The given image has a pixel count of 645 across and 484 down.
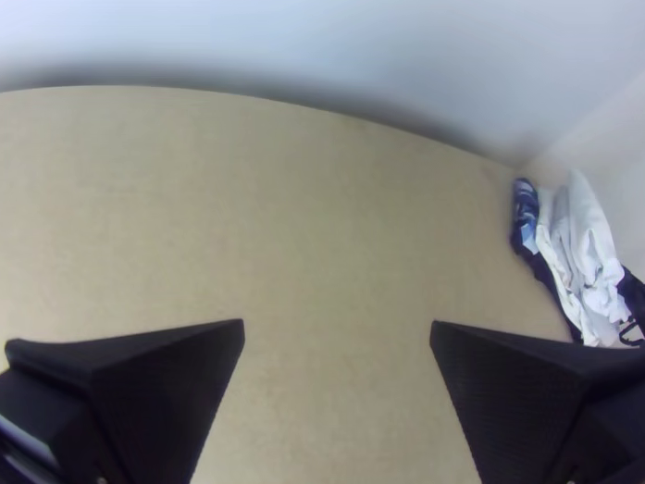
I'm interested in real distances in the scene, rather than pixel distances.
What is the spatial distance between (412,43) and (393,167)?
27.8cm

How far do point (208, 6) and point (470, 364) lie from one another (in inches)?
20.29

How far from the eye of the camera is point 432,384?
0.282 metres

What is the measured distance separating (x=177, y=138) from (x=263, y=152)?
0.091 meters

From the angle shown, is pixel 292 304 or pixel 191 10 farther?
pixel 191 10

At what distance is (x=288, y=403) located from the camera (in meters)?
0.219

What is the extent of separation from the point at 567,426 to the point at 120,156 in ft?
1.078

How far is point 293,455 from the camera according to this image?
7.88 inches

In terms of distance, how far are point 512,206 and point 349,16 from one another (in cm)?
45.6

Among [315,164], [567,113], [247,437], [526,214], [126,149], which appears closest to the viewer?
[247,437]

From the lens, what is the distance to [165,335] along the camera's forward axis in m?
0.071

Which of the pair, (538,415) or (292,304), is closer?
(538,415)

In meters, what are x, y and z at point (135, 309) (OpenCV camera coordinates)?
(-0.137, 0.048, 0.201)

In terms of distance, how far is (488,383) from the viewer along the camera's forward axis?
0.068m

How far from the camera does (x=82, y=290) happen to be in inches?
7.31

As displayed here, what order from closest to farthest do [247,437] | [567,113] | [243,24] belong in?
[247,437] < [243,24] < [567,113]

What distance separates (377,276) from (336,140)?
177 mm

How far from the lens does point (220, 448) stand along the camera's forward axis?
181 mm

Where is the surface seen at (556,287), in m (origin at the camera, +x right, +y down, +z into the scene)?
(0.415, 0.079, 0.453)

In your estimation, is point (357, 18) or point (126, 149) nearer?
point (126, 149)

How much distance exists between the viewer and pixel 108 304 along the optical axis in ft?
0.629

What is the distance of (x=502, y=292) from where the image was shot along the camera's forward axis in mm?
402

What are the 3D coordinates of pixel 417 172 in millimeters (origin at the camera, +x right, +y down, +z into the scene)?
(133, -98, 427)
